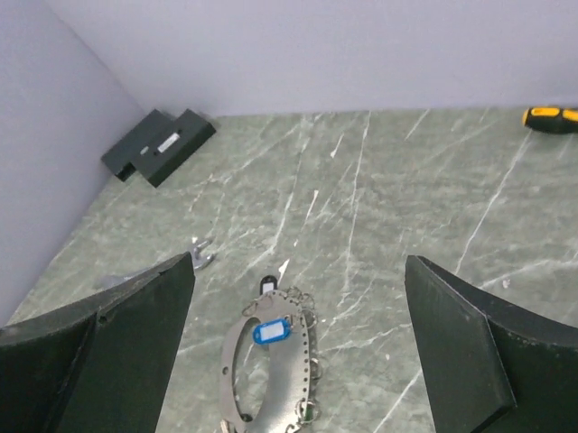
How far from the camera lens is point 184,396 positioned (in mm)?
476

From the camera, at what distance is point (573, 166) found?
414 mm

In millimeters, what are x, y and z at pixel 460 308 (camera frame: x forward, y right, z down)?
(88, 40, 21)

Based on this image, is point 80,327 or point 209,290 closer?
point 80,327

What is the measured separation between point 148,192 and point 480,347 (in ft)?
2.428

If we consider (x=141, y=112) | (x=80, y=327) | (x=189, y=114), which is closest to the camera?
(x=80, y=327)

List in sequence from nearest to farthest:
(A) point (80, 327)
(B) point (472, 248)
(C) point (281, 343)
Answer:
(A) point (80, 327), (B) point (472, 248), (C) point (281, 343)

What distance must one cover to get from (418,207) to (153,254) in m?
0.421

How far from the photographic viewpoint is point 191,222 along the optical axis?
0.648 meters

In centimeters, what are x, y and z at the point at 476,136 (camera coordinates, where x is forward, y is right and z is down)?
(49.4, 24.5, -10.4)

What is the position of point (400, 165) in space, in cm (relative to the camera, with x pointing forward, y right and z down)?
(52.5, 15.2, -7.0)

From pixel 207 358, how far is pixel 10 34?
657 millimetres

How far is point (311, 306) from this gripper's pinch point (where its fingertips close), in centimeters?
33.0

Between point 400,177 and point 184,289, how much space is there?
16.64 inches

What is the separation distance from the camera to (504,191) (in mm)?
435

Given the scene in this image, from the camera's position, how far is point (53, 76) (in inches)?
30.25

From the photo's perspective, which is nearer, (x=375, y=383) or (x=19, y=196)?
(x=375, y=383)

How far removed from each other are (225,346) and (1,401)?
0.446 metres

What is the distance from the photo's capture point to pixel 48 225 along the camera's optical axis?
2.579 ft

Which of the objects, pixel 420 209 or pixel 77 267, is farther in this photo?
pixel 77 267

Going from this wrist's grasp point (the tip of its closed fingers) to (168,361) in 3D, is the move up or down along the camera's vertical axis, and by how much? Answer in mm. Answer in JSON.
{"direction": "down", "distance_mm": 27}

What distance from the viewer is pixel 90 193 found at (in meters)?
0.850

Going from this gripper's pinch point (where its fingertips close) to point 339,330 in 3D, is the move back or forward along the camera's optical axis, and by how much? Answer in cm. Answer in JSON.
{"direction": "forward", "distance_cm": 28.4}

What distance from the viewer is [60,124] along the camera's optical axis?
78.7 cm

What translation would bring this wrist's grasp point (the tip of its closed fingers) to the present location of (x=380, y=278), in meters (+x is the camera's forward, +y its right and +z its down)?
(0.297, 0.102, 0.053)

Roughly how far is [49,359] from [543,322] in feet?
0.305

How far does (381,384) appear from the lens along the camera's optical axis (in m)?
0.383
